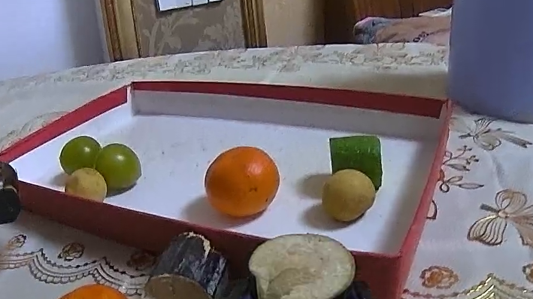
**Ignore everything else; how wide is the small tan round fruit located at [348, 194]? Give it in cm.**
3.0 cm.

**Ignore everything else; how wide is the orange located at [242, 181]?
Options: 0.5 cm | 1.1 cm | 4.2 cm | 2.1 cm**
4.2 cm

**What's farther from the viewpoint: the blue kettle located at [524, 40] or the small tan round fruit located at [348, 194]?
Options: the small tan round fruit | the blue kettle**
the blue kettle

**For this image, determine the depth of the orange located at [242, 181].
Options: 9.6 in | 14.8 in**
9.6 in

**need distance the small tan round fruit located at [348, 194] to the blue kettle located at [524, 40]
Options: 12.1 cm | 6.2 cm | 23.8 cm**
23.8 cm

